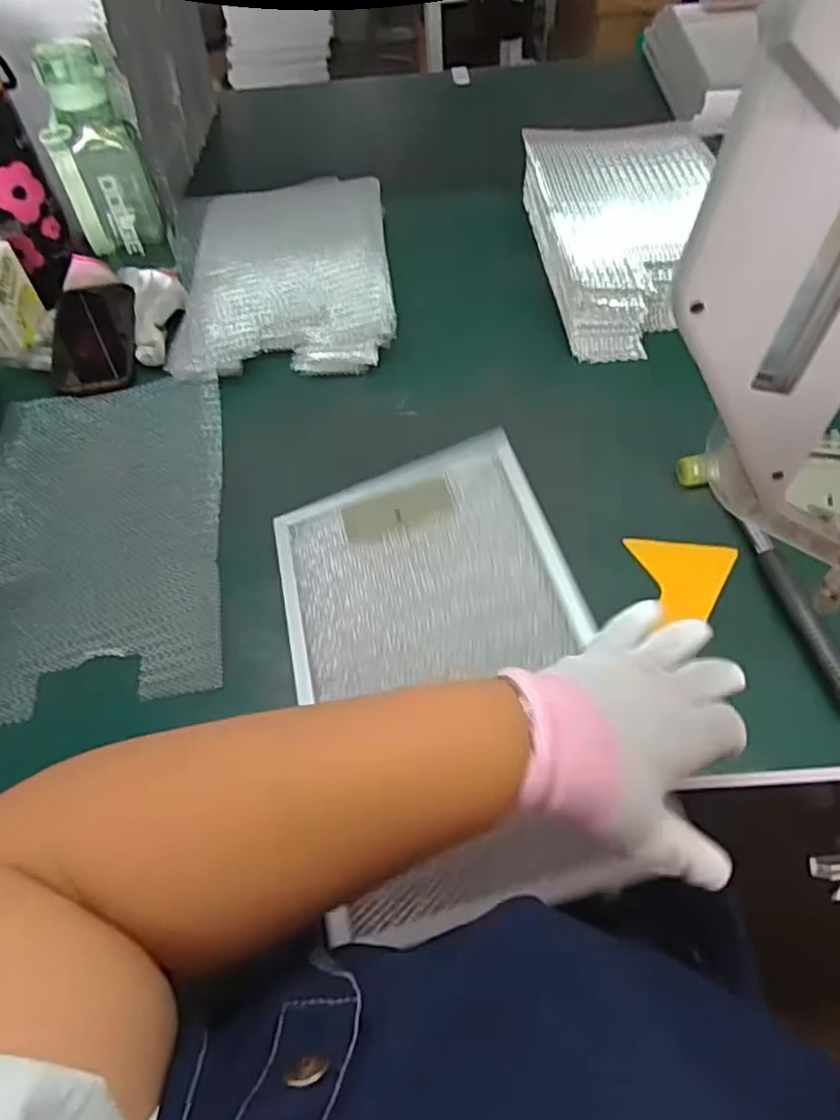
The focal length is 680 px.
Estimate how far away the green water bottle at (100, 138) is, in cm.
73.2
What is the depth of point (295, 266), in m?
0.73
